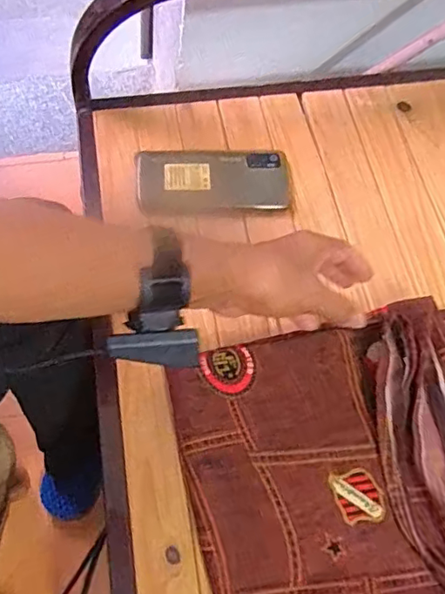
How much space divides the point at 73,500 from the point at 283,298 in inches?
20.17

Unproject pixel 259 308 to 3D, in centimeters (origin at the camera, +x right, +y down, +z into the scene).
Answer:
(2.3, 0.7, 41.4)

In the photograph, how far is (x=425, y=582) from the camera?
46.6cm

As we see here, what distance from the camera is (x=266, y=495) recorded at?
47.0 cm

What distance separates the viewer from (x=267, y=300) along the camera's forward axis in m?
0.405

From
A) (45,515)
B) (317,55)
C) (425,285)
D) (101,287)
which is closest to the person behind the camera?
(101,287)

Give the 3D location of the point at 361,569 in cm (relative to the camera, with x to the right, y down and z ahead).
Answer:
(9.9, 20.8, 46.1)

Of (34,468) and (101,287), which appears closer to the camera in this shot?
(101,287)

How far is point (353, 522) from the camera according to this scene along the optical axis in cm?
47.3

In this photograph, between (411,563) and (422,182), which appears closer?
(411,563)

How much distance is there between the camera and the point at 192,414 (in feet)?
1.552

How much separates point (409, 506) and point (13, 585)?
55.5 cm

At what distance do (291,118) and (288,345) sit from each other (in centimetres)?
28.1

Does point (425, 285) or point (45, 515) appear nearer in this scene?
point (425, 285)

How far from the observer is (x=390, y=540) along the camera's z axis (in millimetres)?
472

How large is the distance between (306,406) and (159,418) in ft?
0.426

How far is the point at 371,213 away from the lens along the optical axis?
1.955 feet

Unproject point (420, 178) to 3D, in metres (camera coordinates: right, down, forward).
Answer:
(0.204, -0.131, 0.628)

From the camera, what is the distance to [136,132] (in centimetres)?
60.6

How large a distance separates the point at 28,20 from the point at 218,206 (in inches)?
47.04

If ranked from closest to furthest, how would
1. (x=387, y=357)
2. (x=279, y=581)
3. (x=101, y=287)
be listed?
(x=101, y=287)
(x=279, y=581)
(x=387, y=357)

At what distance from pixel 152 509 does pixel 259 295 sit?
206mm

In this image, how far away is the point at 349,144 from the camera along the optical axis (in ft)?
2.101
